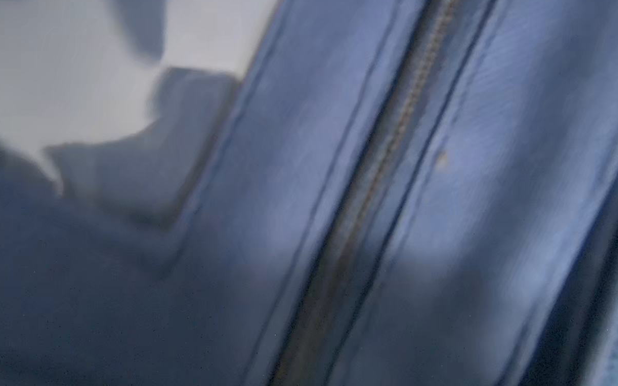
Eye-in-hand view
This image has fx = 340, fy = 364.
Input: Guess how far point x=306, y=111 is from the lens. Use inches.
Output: Estimated at 3.1 in.
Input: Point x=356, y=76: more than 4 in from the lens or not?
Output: no
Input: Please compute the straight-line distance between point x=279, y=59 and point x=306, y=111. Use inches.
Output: They're about 0.5 in apart.
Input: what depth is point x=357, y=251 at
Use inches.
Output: Point x=357, y=251 sits about 3.3 in away.
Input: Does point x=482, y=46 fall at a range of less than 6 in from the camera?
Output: yes
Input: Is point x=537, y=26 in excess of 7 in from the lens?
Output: no
